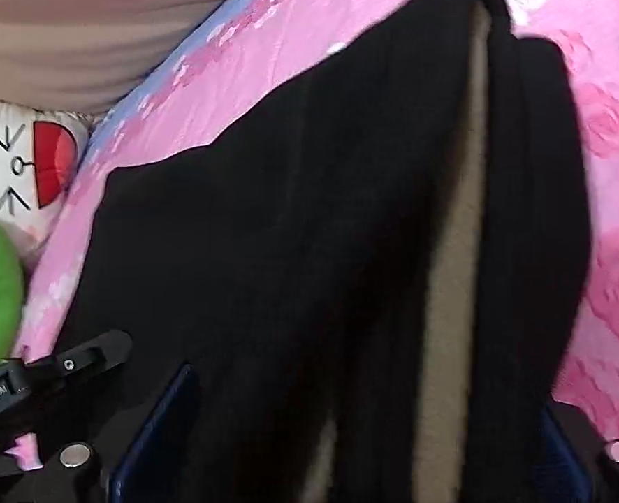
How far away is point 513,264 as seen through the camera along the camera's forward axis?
9.8cm

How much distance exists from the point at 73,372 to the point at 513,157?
231mm

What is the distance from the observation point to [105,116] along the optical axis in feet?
2.498

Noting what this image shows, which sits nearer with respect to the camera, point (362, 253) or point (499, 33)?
point (362, 253)

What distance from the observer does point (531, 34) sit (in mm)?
151

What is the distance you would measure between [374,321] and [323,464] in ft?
0.130

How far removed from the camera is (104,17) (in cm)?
53.4

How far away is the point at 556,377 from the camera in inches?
3.77

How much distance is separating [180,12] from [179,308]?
53.7cm

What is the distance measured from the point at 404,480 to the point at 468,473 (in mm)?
14

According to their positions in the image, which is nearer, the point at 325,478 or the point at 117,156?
the point at 325,478

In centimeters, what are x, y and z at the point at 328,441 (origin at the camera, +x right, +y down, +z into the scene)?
(0.4, 4.8, 10.2)

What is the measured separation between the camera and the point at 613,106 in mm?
113

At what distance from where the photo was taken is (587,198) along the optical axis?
107mm

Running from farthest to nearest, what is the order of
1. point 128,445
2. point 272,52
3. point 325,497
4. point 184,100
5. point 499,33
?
point 184,100
point 272,52
point 499,33
point 325,497
point 128,445

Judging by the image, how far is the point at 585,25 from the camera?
0.132 meters

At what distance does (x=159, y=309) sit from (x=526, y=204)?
7.63 inches

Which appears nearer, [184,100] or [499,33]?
[499,33]

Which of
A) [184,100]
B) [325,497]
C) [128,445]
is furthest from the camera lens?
[184,100]

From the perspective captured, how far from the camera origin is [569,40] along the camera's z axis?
13.6 cm

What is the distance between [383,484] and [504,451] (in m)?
0.028

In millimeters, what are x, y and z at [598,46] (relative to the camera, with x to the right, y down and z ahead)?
(109, -80, 124)

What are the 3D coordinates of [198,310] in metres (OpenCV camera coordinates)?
(-0.054, 0.028, 0.202)
